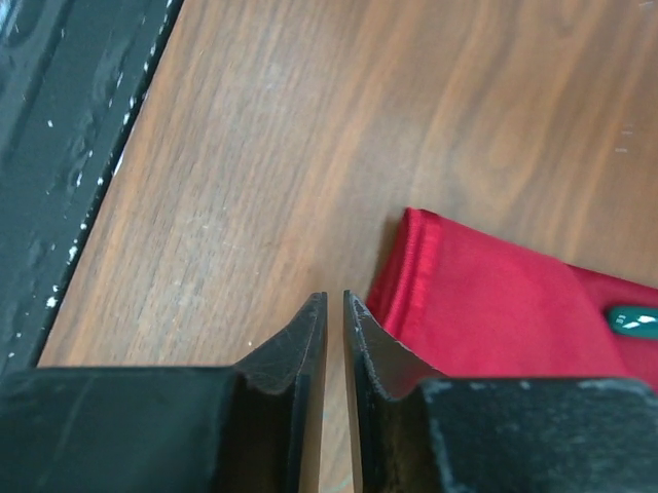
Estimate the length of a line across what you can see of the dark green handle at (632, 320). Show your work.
Real size ≈ 1.5 cm
Edges: (631, 335), (634, 306)
Size in pixels = √((634 − 631)² + (335 − 306)²) = 29 px
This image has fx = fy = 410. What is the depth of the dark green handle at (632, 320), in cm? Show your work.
Depth = focal length × real size ÷ size in pixels = 410 × 1.5 ÷ 29 = 21.2 cm
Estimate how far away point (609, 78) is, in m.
0.22
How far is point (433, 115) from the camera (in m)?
0.21
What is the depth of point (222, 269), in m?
0.20
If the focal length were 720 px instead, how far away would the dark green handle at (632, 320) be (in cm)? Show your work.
Depth = focal length × real size ÷ size in pixels = 720 × 1.5 ÷ 29 = 37.2 cm
